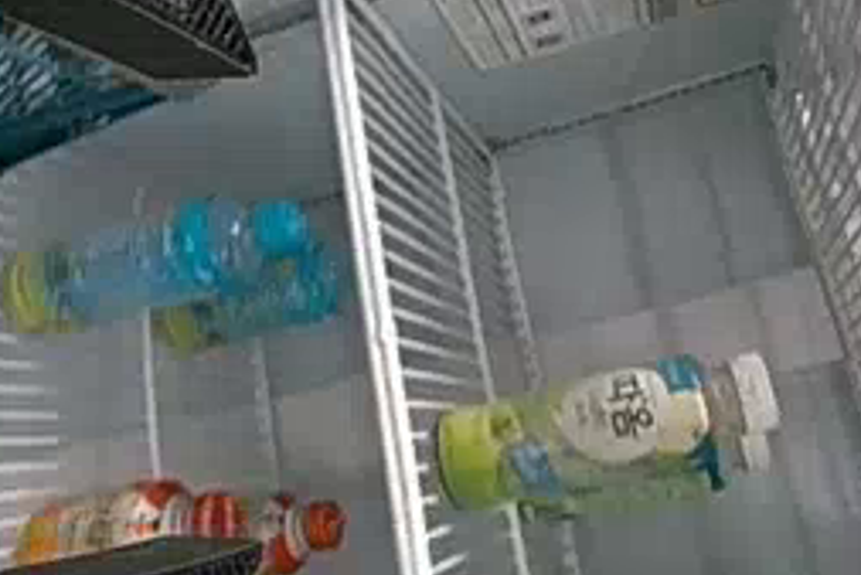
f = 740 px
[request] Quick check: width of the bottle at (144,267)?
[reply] approximately 5.2 centimeters
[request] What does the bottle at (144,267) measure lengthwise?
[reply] approximately 20.6 centimeters
